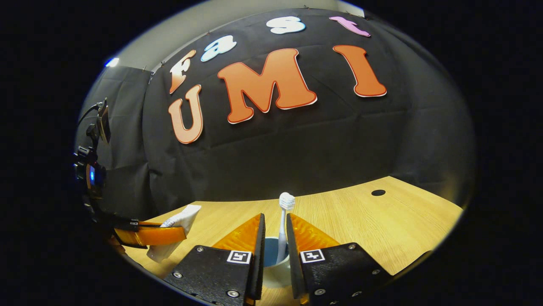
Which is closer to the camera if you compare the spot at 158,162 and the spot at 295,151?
the spot at 295,151
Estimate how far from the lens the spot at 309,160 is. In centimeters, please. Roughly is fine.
53 centimeters
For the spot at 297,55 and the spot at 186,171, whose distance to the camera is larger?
the spot at 186,171
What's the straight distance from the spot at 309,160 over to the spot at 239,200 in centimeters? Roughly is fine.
42 centimeters
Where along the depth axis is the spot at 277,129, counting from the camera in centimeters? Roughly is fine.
52 centimeters
